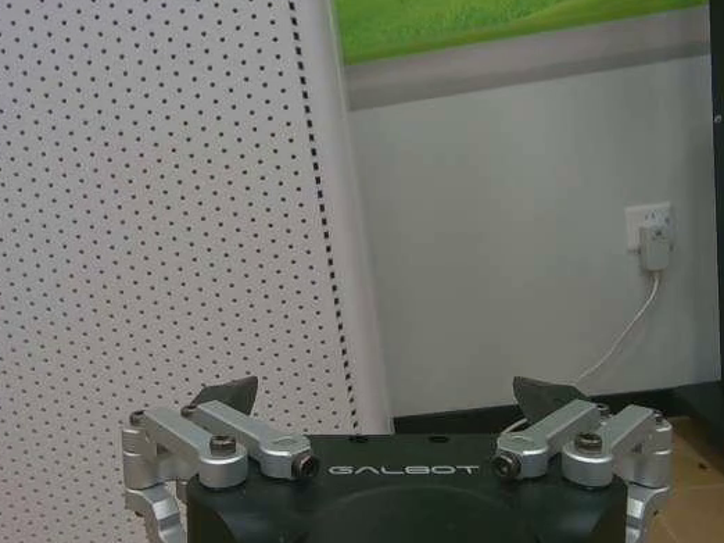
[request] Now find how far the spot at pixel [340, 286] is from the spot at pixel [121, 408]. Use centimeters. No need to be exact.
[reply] 28 cm
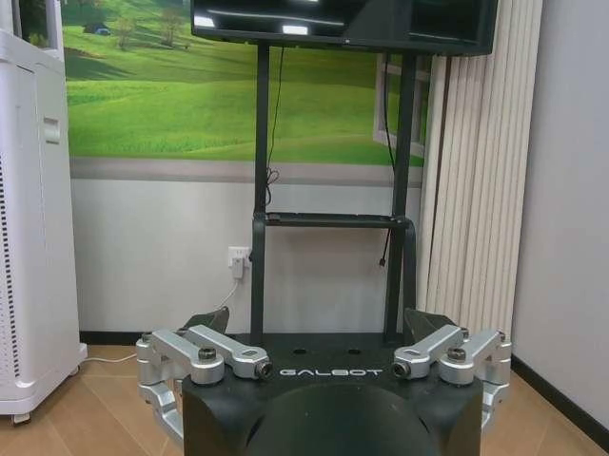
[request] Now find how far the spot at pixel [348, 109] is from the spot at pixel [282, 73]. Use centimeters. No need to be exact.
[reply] 29 cm
